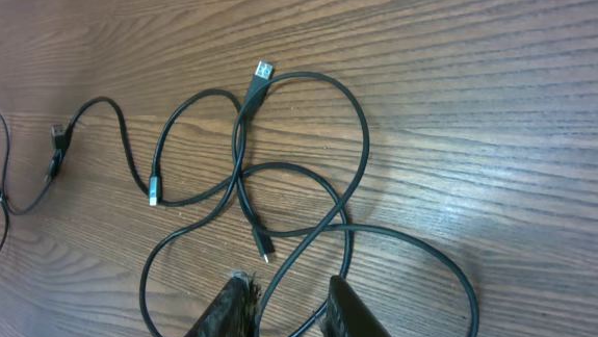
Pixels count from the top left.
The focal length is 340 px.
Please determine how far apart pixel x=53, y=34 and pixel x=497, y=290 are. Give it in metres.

~0.621 metres

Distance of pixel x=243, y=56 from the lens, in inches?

~12.4 inches

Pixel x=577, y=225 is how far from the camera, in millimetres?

~187 millimetres

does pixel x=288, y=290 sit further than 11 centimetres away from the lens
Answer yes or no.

Yes

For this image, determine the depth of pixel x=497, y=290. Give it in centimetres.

~20.0 centimetres

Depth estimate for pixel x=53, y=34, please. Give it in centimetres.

~48.9 centimetres

